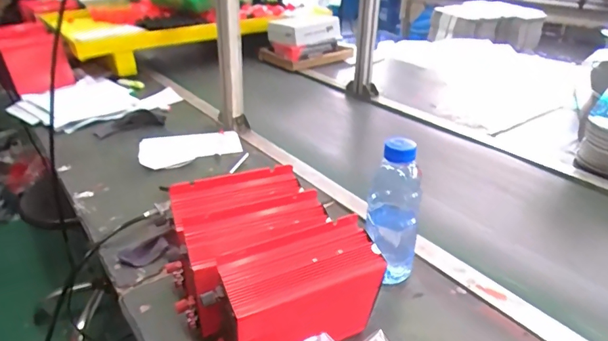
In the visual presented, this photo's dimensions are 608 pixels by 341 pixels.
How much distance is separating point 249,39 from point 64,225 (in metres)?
0.787

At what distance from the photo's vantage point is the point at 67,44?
1045mm

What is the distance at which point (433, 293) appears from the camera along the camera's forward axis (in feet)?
2.018

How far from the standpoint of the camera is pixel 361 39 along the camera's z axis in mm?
1183

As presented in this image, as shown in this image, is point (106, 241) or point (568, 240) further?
point (568, 240)

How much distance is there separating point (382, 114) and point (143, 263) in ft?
2.471

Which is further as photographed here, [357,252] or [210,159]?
[210,159]

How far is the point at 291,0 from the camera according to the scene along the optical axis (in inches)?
65.24

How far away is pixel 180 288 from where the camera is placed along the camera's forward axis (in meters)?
0.600

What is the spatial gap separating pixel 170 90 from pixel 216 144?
0.305 metres

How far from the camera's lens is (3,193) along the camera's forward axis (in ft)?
5.475

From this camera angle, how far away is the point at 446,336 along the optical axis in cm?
54.5

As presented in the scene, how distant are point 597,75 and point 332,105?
27.75 inches

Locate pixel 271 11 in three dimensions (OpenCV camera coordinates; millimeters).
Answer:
(-118, -576, 1600)

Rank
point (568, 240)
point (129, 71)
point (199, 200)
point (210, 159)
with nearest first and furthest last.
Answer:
point (199, 200) < point (568, 240) < point (210, 159) < point (129, 71)

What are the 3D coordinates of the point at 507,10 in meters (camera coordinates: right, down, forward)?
(1.077, -0.848, 2.344)

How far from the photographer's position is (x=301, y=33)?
1.402m

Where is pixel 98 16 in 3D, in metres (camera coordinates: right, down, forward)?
(-0.581, -0.438, 1.251)

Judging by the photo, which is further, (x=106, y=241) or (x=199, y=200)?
(x=106, y=241)

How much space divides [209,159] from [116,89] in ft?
1.295

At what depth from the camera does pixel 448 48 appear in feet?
6.438

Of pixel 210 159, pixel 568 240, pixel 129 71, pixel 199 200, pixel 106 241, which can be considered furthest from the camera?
pixel 129 71

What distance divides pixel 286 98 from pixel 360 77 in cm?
22.2
